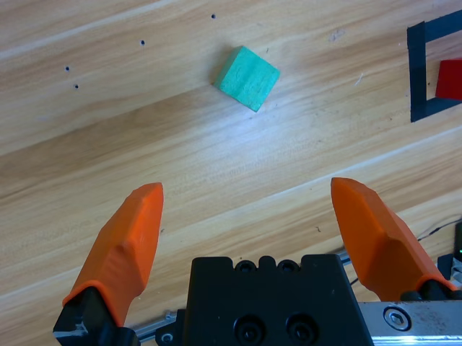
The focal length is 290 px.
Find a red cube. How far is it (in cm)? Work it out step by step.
Pixel: (449, 80)
Edge pixels: (448, 60), (448, 99)
Apparent size = 99 - 60 = 39 px
Physical size ≈ 4.1 cm
Depth = focal length · physical size / apparent size = 290 · 4.1 / 39 = 30.5 cm
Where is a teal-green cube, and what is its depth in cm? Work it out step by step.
Pixel: (247, 78)
Edge pixels: (233, 99), (260, 57)
Apparent size = √((260 - 233)² + (99 - 57)²) = 50 px
Physical size ≈ 4.0 cm
Depth = focal length · physical size / apparent size = 290 · 4.0 / 50 = 23.2 cm
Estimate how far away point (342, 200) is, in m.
0.13
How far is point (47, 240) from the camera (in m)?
0.30
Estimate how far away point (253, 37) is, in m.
0.27
